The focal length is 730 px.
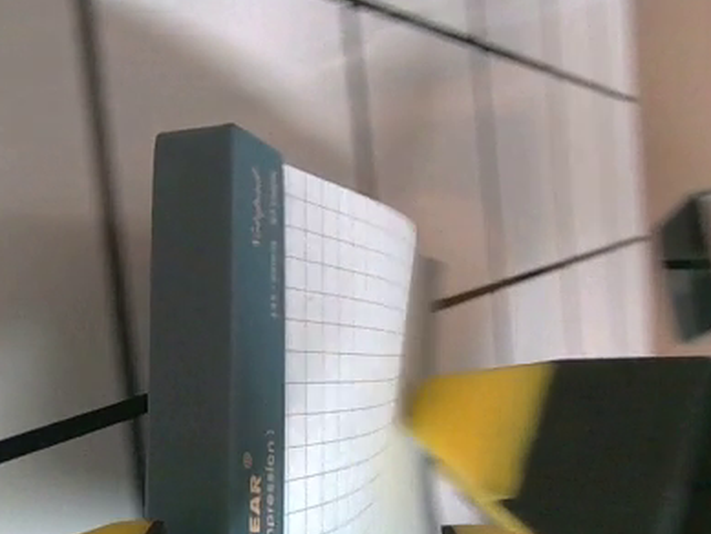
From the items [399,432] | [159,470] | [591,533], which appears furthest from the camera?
[399,432]

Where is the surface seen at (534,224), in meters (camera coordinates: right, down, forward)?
(0.085, -0.020, 0.356)

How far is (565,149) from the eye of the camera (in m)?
0.41

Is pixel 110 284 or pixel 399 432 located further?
pixel 399 432

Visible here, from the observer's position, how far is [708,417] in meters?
0.16

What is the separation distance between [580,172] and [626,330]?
13.3cm

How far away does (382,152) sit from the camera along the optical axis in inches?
9.23

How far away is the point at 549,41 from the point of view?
387 mm

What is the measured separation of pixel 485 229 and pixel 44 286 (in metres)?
0.21

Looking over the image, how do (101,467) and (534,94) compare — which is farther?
(534,94)

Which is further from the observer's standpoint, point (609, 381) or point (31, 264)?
point (609, 381)

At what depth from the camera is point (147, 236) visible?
14.9 cm

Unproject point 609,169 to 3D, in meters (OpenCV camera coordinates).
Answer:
(0.163, -0.063, 0.486)

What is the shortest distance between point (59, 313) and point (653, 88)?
59.5 cm

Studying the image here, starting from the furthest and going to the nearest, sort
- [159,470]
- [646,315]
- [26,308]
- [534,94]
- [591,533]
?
[646,315]
[534,94]
[591,533]
[26,308]
[159,470]

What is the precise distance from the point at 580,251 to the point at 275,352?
1.101ft

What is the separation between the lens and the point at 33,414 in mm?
123

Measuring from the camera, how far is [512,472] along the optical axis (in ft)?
0.53

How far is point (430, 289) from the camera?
0.845 feet

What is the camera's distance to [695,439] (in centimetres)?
16.0

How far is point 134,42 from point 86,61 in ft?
0.05

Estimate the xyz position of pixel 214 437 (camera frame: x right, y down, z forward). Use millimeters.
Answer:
(-20, 24, 98)
